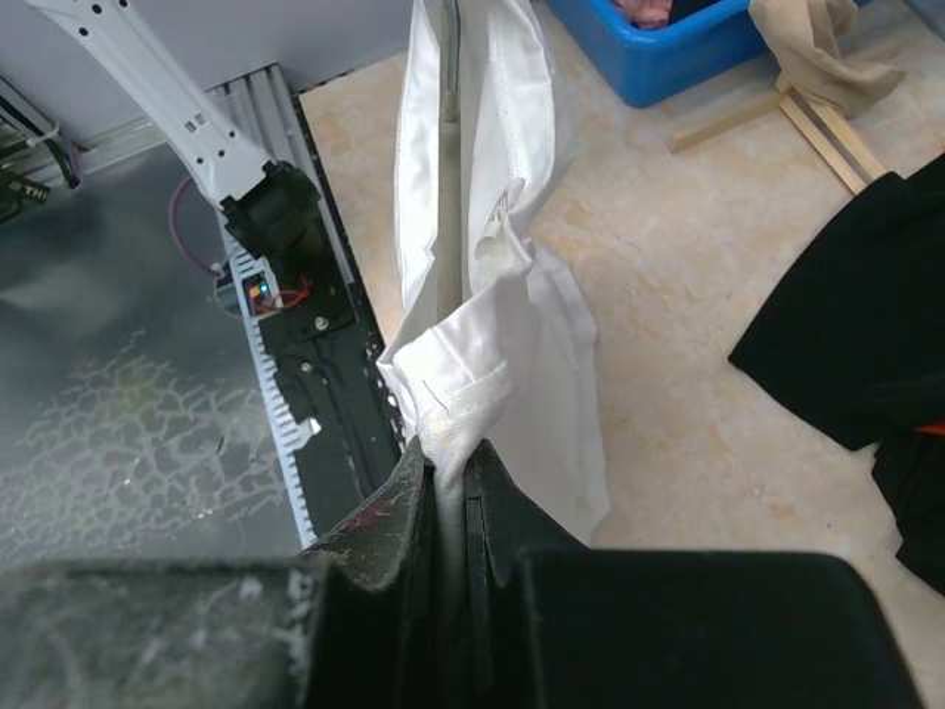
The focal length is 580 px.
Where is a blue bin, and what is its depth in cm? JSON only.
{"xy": [647, 65], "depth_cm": 58.6}
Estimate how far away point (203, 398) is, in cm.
60.8
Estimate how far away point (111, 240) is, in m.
0.701
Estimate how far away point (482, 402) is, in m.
0.127
